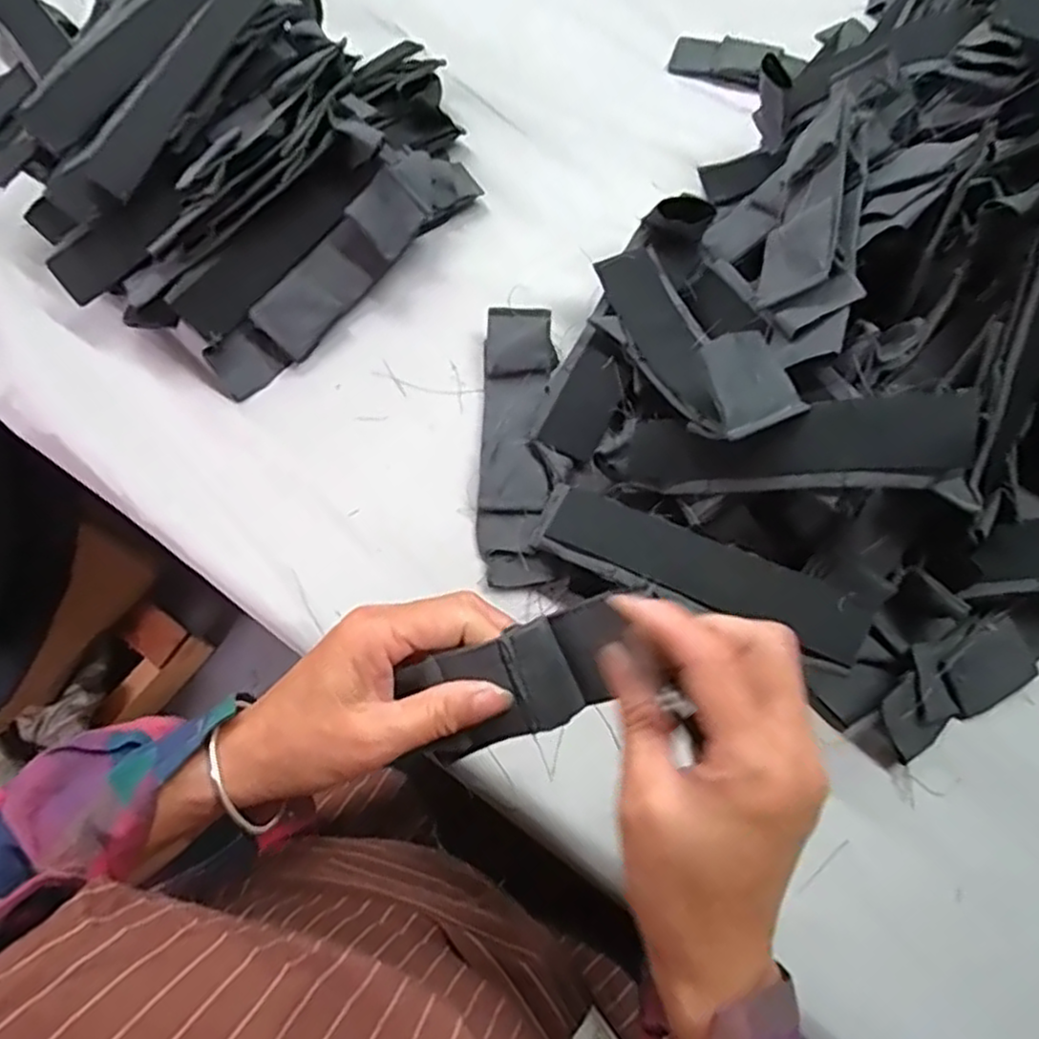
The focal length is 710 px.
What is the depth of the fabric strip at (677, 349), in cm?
43.1
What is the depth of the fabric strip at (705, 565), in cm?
40.9
